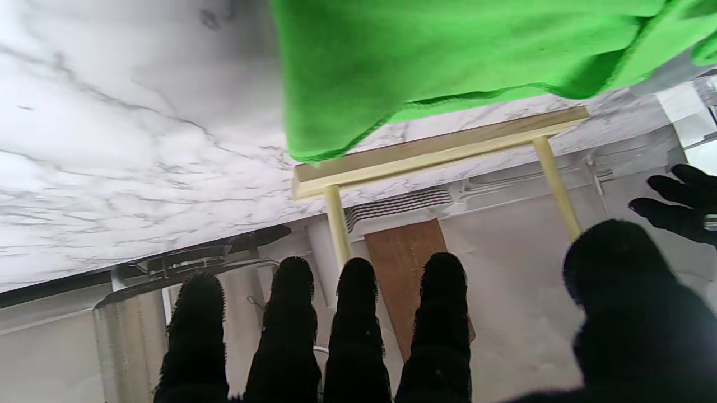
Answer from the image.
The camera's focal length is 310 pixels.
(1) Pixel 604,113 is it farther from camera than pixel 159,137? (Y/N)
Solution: Y
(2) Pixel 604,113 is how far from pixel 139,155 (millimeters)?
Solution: 516 mm
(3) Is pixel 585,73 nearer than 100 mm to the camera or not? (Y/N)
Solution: N
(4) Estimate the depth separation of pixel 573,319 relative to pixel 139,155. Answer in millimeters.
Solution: 466 mm
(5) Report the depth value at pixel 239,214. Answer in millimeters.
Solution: 353 mm
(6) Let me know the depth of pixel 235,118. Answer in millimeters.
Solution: 157 mm
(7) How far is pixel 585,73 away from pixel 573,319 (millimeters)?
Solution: 620 mm
